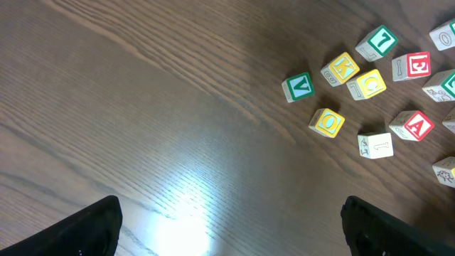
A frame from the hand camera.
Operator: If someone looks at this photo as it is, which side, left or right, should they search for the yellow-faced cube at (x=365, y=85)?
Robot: right
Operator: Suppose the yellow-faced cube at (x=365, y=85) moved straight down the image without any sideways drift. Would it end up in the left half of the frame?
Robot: no
